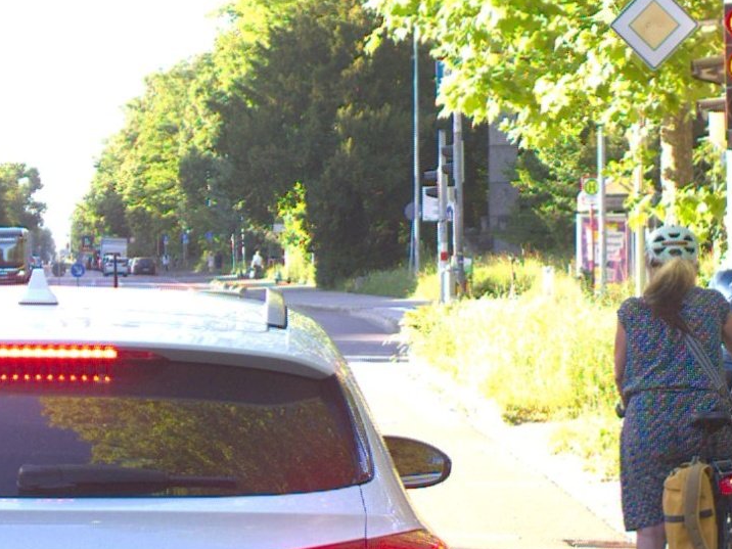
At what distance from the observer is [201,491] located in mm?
6182

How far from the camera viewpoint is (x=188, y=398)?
6480 mm

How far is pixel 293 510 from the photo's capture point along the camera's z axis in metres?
6.32

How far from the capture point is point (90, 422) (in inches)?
253

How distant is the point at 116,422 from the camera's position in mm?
6426

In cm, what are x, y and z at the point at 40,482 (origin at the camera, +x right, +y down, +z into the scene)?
(-58, 37, 620)

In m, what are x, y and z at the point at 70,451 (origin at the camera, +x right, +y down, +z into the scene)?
(-0.52, 0.31, 6.16)

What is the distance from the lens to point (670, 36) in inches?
887

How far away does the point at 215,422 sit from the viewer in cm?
647

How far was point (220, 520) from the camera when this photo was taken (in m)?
6.20

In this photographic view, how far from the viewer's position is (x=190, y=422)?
6.45 m
